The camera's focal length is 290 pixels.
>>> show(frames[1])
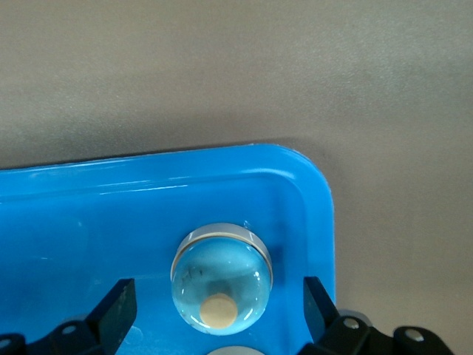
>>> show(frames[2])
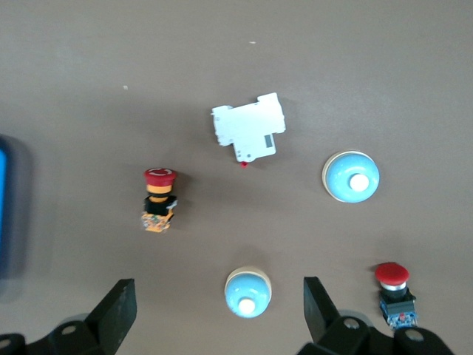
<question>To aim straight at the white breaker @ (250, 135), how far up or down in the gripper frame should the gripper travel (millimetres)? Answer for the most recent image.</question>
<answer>90mm up.</answer>
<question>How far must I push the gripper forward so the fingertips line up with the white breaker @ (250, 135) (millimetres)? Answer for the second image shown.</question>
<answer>170mm.</answer>
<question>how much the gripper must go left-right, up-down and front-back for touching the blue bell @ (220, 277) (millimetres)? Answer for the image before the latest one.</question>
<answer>1mm to the right; 9mm up; 12mm back.</answer>
